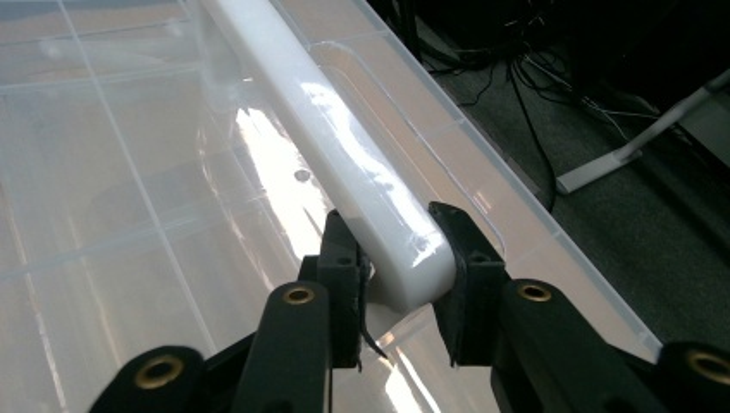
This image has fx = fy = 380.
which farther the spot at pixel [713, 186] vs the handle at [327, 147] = the spot at pixel [713, 186]
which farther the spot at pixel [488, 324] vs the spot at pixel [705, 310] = the spot at pixel [705, 310]
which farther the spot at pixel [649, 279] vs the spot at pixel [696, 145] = the spot at pixel [696, 145]
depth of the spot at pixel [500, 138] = 4.6 ft
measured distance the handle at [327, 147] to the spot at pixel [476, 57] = 5.4 ft
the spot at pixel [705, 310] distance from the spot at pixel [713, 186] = 2.0 ft
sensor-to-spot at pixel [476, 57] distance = 5.1 ft
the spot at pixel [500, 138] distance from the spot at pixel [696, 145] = 2.9 ft
